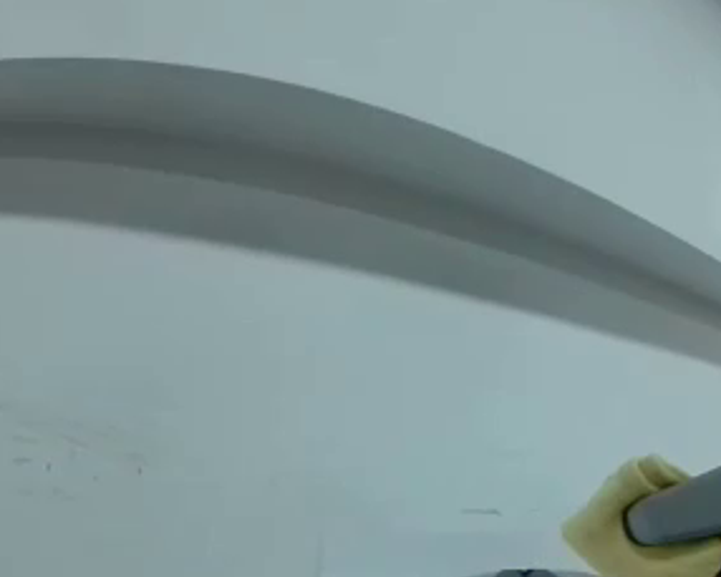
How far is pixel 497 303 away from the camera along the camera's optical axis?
2.040 ft

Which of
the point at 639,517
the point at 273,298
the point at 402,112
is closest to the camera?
the point at 639,517

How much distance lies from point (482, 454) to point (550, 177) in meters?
0.446

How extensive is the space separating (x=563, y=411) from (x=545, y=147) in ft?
1.448

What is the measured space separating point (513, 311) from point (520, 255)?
0.361 feet

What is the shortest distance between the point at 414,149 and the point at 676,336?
688 millimetres

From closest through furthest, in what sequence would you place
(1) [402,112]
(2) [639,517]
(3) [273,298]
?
1. (2) [639,517]
2. (1) [402,112]
3. (3) [273,298]

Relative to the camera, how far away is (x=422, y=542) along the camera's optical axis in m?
0.483

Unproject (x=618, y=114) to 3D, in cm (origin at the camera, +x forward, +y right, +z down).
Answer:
(56.9, 41.7, -33.8)

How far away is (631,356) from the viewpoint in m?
0.622

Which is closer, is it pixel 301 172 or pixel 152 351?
pixel 152 351

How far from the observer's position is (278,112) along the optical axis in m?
0.554

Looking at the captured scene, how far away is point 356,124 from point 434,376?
0.378 m

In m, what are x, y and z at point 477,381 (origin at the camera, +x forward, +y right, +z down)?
(0.574, 0.181, 0.145)

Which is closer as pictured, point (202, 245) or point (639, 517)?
point (639, 517)

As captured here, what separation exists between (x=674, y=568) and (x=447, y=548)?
0.463m

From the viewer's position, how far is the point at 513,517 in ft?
1.650

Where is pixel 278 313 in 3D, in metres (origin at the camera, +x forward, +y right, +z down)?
(0.581, -0.118, 0.034)

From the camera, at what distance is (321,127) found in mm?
568

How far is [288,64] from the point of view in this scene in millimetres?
503

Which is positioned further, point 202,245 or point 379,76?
point 202,245

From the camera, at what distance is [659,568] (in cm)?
10.8

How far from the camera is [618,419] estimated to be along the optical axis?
22.68 inches
